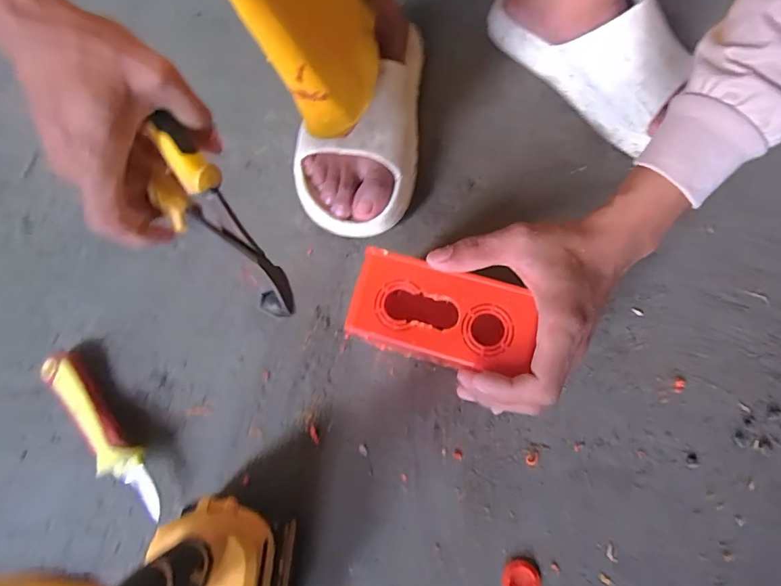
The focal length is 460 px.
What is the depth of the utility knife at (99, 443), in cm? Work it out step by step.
Opposite edges: (45, 360), (160, 518)
True size across the line of sight ≈ 15.9 cm
Size in pixels = √((160 - 45)² + (518 - 360)²) = 195 px
Depth = focal length × true size / size in pixels = 460 × 15.9 / 195 = 37.5 cm
